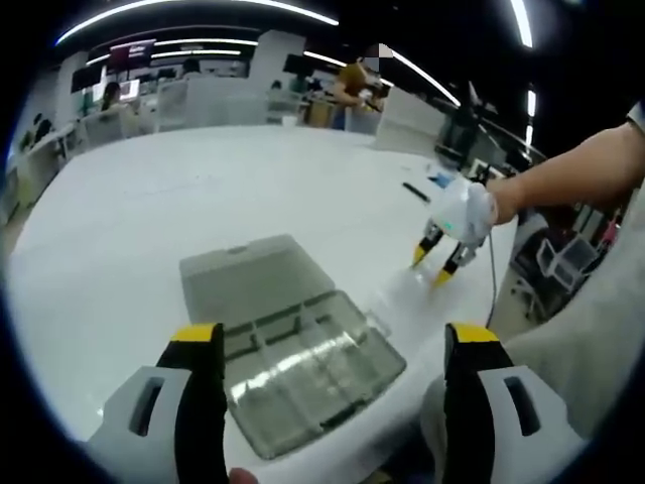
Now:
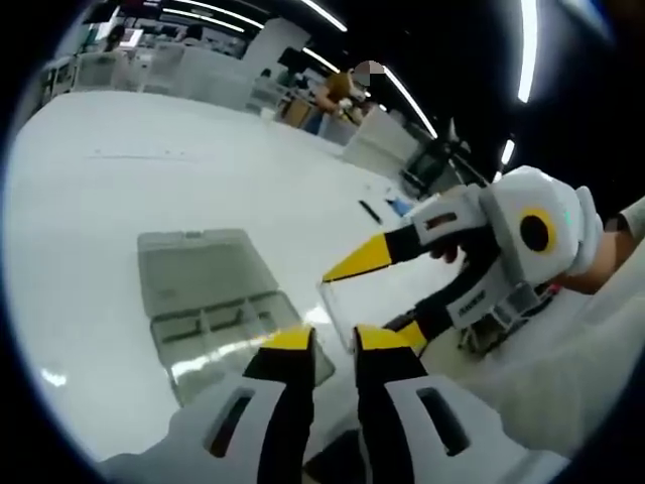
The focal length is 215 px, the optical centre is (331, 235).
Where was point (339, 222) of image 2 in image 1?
[387, 209]
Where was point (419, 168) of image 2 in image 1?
[453, 140]
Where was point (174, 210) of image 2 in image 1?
[214, 230]
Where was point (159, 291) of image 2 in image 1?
[207, 312]
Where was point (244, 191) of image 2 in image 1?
[283, 197]
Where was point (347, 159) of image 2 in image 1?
[379, 147]
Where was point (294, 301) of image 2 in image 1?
[354, 299]
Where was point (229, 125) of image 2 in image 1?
[253, 140]
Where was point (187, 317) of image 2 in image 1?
[241, 333]
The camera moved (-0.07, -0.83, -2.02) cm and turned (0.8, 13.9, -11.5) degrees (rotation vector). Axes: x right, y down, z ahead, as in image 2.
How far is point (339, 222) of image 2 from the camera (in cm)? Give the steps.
In image 1: (387, 209)
Lens distortion: small
With the camera's turn undone = (387, 209) rotated by (-0.8, -13.9, 11.5) degrees = (337, 219)
Disparity in y = 219 - 222 = -3 px, too small to triangulate
Depth: about 57.2 cm
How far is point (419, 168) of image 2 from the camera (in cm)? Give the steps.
In image 1: (453, 140)
Lens distortion: too large to triangulate
Depth: about 202.4 cm
